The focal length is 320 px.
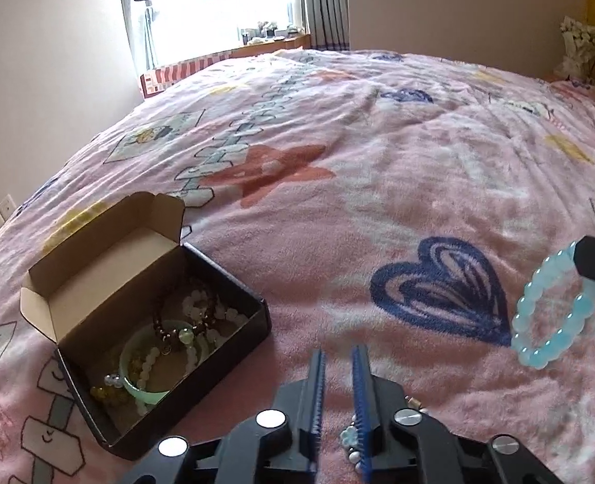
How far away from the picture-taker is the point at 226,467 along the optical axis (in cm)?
5.5

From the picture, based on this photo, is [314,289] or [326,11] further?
[326,11]

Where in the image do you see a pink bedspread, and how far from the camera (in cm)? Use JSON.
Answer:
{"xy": [441, 176], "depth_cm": 36.3}

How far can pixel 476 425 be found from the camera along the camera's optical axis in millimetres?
158

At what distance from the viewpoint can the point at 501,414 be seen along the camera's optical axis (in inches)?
6.29

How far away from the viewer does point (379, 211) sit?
0.315 metres

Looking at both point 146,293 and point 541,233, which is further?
point 541,233

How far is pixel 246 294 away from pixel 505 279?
224 millimetres

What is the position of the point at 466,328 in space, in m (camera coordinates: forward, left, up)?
(0.211, -0.129, -0.064)

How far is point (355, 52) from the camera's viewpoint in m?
1.130

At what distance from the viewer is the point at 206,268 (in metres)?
0.247

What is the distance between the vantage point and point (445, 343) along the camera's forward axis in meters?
0.204

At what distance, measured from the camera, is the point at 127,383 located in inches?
7.26

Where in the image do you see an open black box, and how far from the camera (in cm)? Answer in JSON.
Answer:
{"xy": [151, 425], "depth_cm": 15.9}

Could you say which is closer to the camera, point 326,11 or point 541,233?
point 541,233

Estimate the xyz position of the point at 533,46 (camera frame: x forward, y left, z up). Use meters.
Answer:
(1.172, -1.269, 1.203)

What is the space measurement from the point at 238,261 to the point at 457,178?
11.16 inches

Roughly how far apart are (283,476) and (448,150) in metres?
0.472

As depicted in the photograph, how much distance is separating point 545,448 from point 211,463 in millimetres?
221

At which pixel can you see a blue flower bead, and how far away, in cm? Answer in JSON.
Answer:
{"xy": [348, 438], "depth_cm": 16.6}
